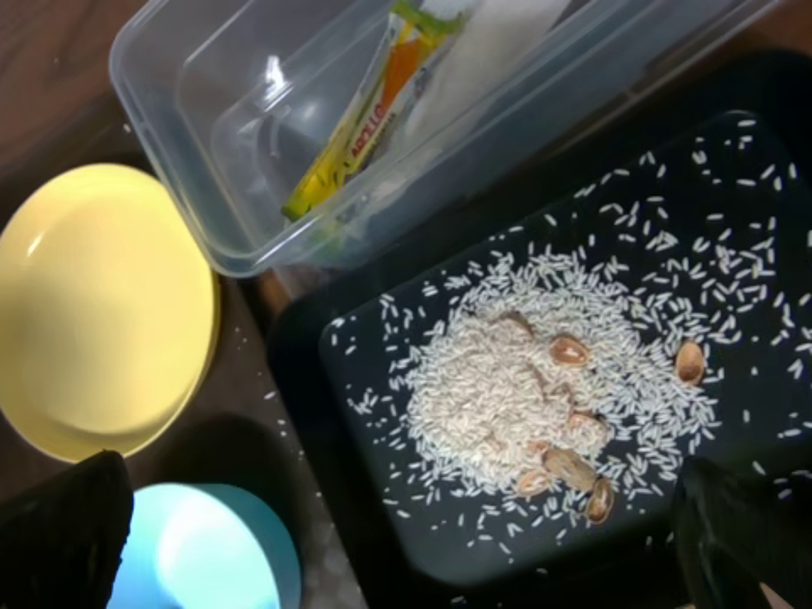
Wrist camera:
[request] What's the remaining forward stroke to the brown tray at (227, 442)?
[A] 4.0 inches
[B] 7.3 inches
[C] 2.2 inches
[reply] B
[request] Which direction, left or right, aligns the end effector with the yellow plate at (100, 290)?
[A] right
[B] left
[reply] B
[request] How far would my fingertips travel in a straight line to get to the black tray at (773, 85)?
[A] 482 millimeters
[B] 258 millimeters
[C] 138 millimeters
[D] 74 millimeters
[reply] B
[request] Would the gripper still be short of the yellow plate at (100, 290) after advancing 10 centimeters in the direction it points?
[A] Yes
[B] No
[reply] A
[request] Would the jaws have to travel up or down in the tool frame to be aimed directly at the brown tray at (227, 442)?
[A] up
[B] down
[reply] B
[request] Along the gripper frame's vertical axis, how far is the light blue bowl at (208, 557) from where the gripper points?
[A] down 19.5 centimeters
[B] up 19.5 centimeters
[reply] A
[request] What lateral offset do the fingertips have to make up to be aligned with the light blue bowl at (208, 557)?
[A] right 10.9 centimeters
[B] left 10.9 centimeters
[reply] B
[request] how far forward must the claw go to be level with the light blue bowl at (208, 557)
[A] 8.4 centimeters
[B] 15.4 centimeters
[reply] B
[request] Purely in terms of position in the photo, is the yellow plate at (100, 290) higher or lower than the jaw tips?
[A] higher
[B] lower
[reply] A
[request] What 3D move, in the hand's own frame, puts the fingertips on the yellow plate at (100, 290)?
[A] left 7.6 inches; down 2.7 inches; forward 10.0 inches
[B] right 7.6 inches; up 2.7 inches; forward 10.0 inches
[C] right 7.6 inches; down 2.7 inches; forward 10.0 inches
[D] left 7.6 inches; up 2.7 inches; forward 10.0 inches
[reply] A
